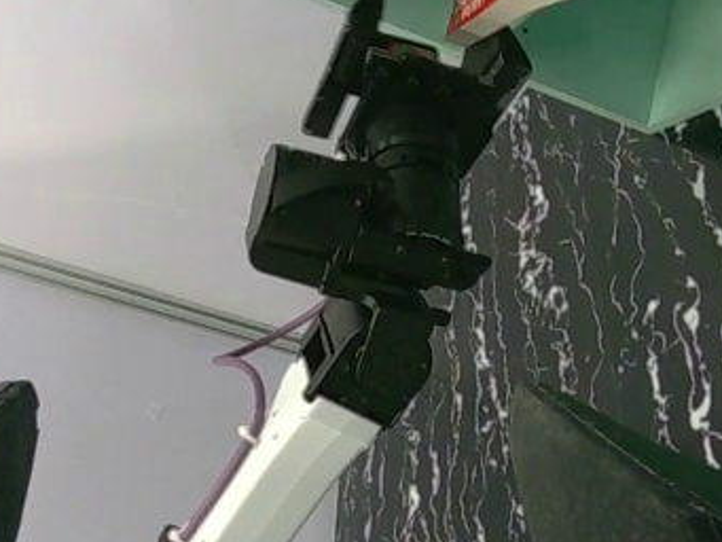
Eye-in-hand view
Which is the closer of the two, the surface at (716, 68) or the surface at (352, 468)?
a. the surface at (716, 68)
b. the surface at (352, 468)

a. the surface at (716, 68)

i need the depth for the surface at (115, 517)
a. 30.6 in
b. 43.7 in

b. 43.7 in

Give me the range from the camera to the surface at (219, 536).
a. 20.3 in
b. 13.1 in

a. 20.3 in

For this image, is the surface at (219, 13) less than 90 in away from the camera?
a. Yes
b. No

a. Yes

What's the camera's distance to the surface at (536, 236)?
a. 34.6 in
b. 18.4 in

a. 34.6 in

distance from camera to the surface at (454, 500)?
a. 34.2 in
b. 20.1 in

a. 34.2 in

